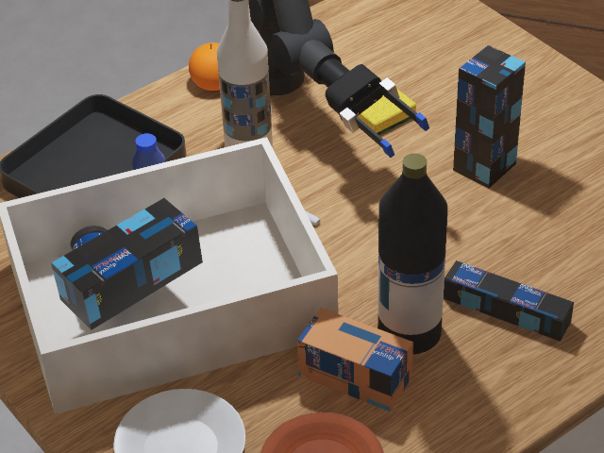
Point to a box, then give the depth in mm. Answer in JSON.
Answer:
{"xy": [355, 359], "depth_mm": 1923}

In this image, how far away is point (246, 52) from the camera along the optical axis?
7.175 feet

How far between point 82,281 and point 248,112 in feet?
1.464

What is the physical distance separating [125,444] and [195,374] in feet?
0.501

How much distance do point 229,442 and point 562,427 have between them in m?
0.434

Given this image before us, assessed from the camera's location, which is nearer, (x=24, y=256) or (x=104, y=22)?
(x=24, y=256)

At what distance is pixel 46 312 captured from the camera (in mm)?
2094

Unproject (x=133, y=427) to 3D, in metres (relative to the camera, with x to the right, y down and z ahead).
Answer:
(-0.219, 0.260, 1.927)

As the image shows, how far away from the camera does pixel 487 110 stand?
2162 millimetres

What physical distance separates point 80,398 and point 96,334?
0.110m

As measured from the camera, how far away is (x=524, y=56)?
8.180 feet

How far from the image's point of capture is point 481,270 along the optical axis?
2.074 m

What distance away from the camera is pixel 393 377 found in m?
1.910

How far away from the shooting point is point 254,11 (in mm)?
2343

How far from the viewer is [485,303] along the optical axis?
2056 millimetres

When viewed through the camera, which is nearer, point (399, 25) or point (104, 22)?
point (399, 25)

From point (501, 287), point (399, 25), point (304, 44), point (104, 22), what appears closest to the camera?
point (501, 287)

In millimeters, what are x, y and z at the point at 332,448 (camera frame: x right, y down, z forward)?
(39, 285, 1904)
